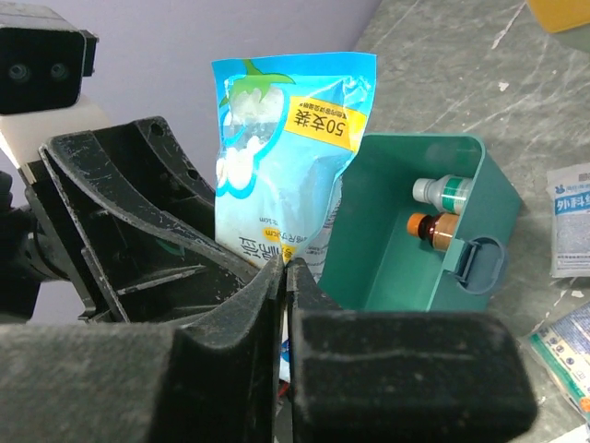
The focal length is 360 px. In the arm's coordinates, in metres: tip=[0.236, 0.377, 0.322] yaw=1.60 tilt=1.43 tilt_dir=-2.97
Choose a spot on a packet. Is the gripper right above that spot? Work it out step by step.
Packet: pixel (568, 184)
Where the gripper would land: (294, 259)
Offset right in the image ≈ 0.076 m
Offset up in the image ≈ 0.137 m
Image right, in the arm's axes = (cos(yaw), sin(yaw)) = (cos(1.60), sin(1.60)) = (-0.029, 1.000)
Image up, in the arm's axes = (-sin(yaw), cos(yaw)) = (-1.000, -0.029)
Move = offset right × image right + offset up × image up = 0.076 × (-0.029, 1.000) + 0.137 × (-1.000, -0.029) = (-0.139, 0.072) m
Target = tip + move = (0.236, 0.377) + (-0.139, 0.072) = (0.097, 0.449) m
Length of the move = √((-0.139)² + 0.072²) = 0.157 m
Lined up (within 0.02 m)? 0.157 ≥ 0.02, so no
